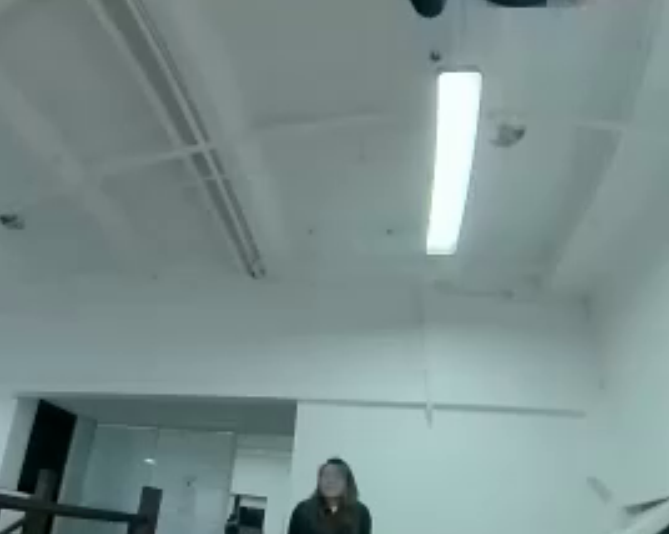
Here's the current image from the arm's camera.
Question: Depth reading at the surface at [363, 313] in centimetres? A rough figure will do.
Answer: Estimated at 347cm.

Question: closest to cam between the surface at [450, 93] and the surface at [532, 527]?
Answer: The surface at [450, 93] is in front.

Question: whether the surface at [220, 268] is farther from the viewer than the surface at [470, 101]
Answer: Yes.

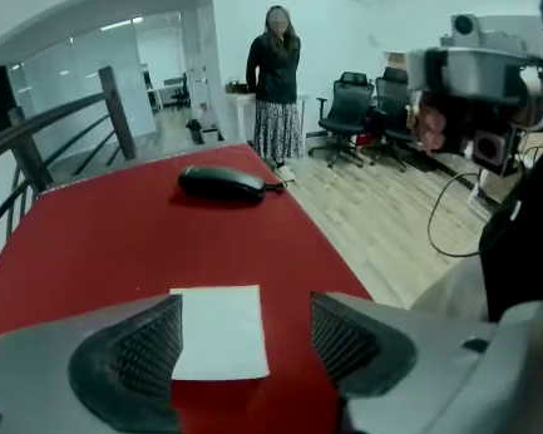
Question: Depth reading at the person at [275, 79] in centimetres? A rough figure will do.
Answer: Estimated at 134cm.

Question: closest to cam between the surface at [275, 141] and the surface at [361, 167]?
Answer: The surface at [275, 141] is in front.

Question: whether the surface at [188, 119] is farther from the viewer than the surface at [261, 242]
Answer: Yes.

